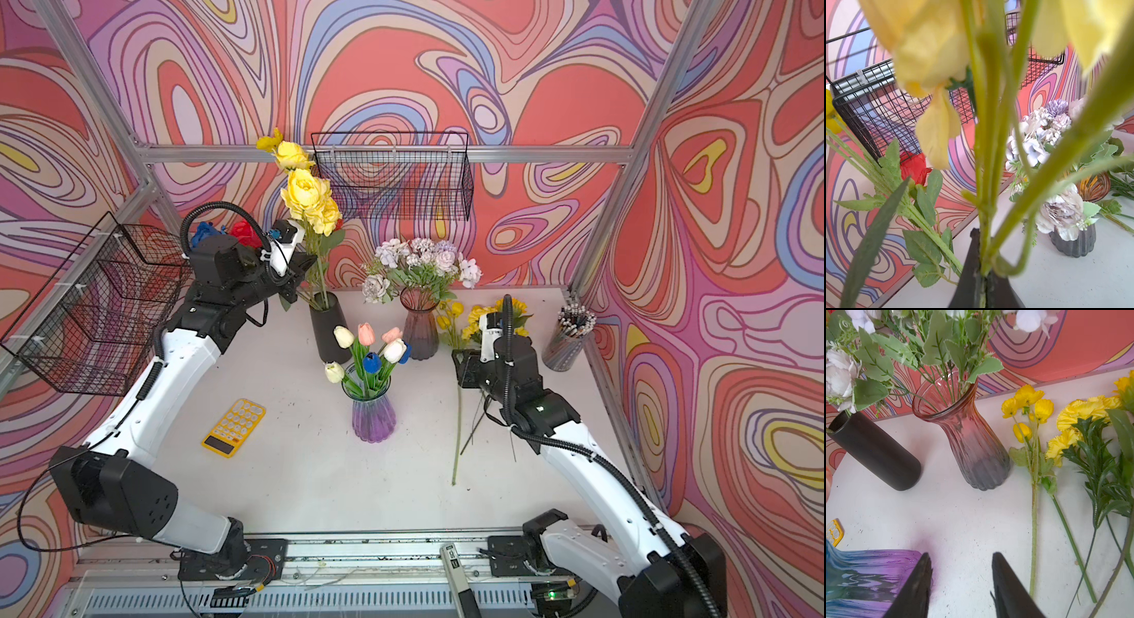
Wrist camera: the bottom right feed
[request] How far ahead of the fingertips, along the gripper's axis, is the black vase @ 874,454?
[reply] 11.4 in
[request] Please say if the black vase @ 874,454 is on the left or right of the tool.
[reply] left
